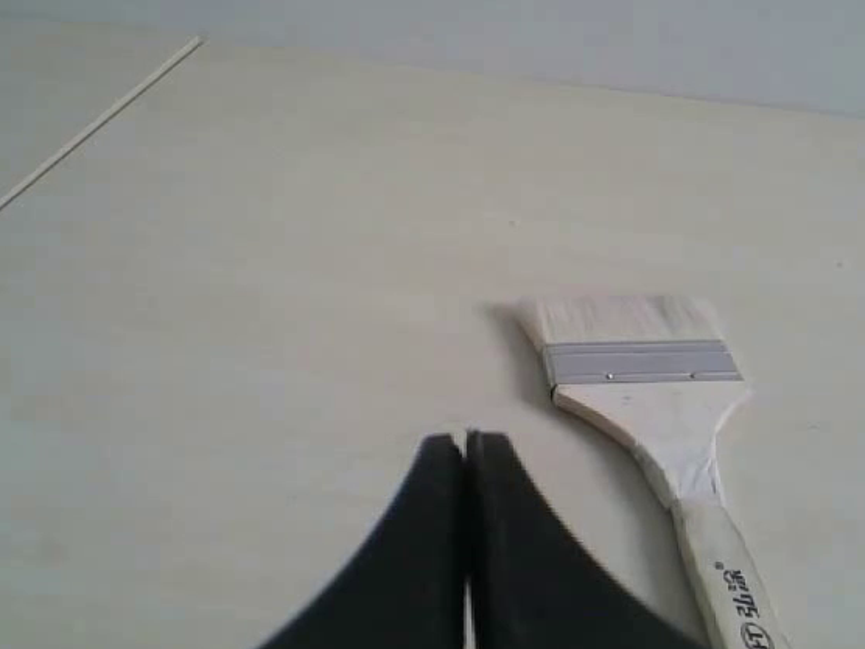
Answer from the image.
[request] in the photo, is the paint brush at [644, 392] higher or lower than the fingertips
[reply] higher
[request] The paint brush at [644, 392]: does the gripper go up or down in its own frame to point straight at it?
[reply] down
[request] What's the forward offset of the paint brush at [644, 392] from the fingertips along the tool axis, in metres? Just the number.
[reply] 0.232
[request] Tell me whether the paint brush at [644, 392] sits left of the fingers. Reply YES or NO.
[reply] NO
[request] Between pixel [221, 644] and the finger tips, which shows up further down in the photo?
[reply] pixel [221, 644]
